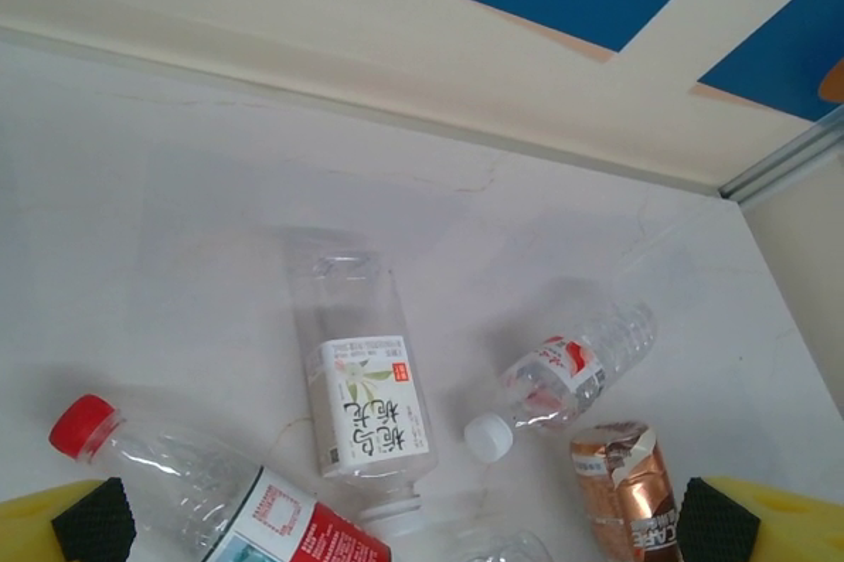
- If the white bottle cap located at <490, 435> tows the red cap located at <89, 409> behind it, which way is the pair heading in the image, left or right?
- Right
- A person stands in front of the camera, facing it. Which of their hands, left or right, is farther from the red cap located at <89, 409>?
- Left
